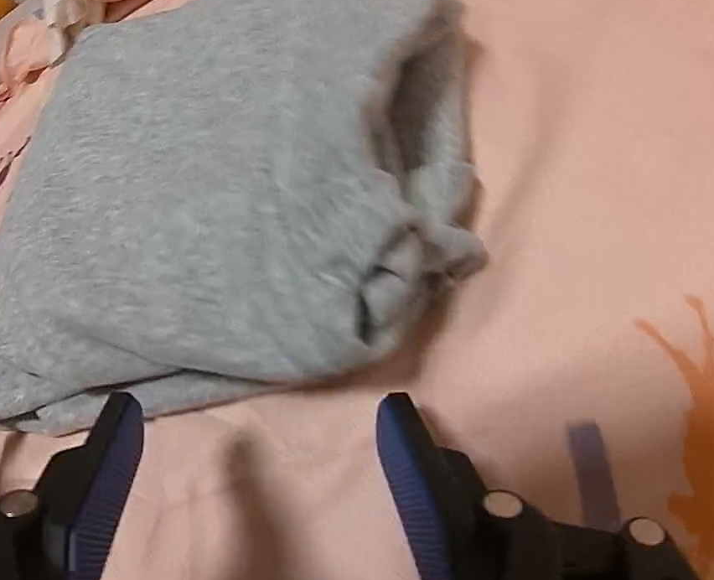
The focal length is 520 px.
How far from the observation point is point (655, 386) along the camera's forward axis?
0.359 ft

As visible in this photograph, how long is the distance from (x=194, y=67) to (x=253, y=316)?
0.434ft

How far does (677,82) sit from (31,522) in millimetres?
218

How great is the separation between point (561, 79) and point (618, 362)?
111mm

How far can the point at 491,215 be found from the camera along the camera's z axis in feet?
0.51

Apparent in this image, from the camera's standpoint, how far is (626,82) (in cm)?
15.8

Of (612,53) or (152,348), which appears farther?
(612,53)

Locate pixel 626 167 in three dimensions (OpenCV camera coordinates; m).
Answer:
(0.086, -0.037, 0.143)

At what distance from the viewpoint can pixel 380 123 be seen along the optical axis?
0.14 m

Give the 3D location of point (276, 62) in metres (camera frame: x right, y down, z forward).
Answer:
(-0.027, -0.084, 0.176)

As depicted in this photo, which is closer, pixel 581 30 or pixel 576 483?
pixel 576 483

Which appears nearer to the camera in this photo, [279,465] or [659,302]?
[659,302]

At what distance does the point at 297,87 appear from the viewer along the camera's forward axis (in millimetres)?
160

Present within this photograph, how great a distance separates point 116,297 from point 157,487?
0.06m

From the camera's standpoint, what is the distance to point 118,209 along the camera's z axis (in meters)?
0.18

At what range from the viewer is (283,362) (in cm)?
12.8

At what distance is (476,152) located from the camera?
17.3cm

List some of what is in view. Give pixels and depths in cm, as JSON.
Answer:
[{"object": "grey garment", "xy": [210, 212], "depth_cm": 15.2}]
